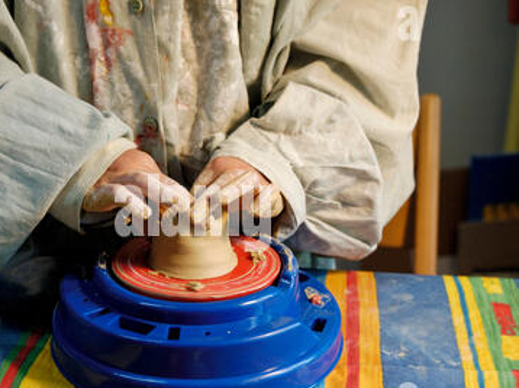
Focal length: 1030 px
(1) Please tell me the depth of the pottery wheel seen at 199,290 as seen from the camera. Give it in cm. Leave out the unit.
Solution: 103.0
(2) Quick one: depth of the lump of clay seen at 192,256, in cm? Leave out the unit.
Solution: 106.8
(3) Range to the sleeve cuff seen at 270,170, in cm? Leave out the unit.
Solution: 110.7
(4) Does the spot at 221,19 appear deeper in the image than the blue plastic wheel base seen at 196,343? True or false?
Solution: True
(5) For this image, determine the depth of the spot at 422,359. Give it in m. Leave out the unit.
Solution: 1.068
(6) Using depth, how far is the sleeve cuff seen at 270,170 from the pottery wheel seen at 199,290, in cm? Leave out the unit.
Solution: 16.6
